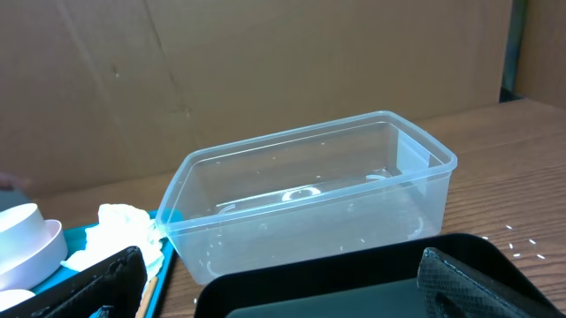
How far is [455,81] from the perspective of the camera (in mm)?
594

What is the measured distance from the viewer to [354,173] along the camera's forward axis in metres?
0.469

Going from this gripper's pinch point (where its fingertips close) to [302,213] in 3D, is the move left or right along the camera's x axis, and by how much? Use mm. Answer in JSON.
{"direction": "right", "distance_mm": 22}

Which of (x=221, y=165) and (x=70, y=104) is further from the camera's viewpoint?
(x=70, y=104)

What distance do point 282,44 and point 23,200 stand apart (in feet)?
1.869

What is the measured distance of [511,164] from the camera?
416mm

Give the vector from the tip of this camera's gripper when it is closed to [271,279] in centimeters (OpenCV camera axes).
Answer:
(-0.9, 8.5, 18.6)

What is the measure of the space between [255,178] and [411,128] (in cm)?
23.9

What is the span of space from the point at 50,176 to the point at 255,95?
19.64 inches

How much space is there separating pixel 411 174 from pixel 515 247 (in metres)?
0.137

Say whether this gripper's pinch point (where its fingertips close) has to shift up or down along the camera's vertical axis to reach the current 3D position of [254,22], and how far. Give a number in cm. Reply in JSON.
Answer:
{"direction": "up", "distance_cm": 28.3}

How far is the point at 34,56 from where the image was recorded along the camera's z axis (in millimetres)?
527

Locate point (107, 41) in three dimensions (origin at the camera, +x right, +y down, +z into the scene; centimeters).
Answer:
(-31.8, -21.3, 52.2)

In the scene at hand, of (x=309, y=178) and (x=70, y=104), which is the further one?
(x=70, y=104)

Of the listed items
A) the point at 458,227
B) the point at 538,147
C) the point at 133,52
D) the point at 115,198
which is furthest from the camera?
the point at 115,198

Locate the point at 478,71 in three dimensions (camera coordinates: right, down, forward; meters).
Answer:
(0.410, -0.178, 0.587)

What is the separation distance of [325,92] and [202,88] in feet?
0.808

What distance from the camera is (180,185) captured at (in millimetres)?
367

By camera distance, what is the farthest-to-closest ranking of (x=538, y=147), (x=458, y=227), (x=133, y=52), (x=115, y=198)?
1. (x=115, y=198)
2. (x=133, y=52)
3. (x=538, y=147)
4. (x=458, y=227)

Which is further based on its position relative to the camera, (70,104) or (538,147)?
(70,104)

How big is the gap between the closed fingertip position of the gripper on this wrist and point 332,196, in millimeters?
185

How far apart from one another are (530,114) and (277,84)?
0.488 meters

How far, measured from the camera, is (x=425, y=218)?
30.9 cm

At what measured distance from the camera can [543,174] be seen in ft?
1.255

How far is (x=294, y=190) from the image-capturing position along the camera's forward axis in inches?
18.52

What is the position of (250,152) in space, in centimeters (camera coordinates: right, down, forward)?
(-4.5, -0.8, 43.9)

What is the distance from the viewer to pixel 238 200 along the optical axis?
47.2cm
